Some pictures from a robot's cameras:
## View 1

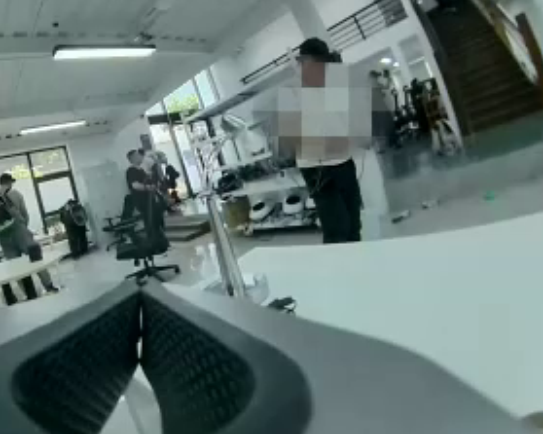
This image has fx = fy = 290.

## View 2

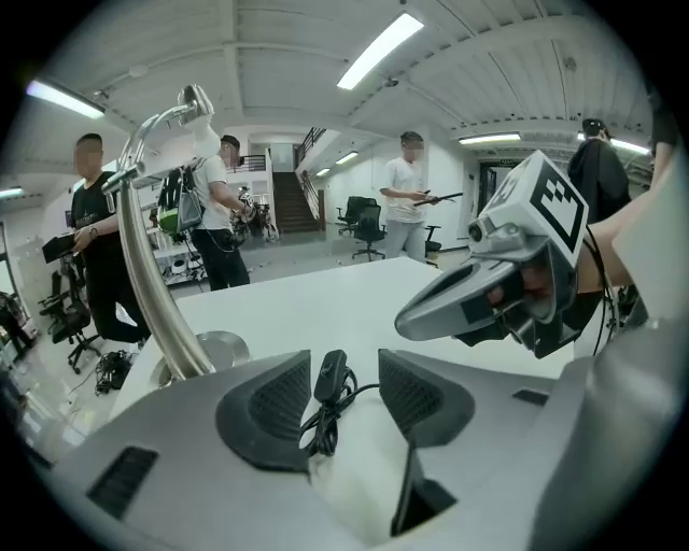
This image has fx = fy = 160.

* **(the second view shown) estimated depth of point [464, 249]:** 4.0 metres.
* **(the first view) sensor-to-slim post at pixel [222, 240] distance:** 0.7 metres.
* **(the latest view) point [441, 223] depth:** 3.3 metres.
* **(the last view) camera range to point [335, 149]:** 3.8 metres.
